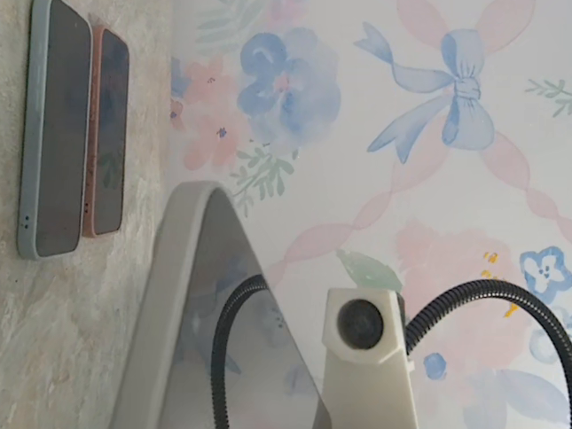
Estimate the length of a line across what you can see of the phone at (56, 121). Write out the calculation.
Physical span ≈ 14.6 cm
Edges: (47, 256), (64, 3)
Apparent span = √((64 − 47)² + (256 − 3)²) = 254 px
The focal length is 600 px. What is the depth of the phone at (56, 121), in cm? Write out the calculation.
Depth = focal length × physical span / apparent span = 600 × 14.6 / 254 = 34.5 cm
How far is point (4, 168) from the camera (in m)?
0.33
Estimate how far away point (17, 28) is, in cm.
33.7
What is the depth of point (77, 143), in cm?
40.1
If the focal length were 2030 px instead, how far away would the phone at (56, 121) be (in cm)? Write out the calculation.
Depth = focal length × physical span / apparent span = 2030 × 14.6 / 254 = 116.7 cm
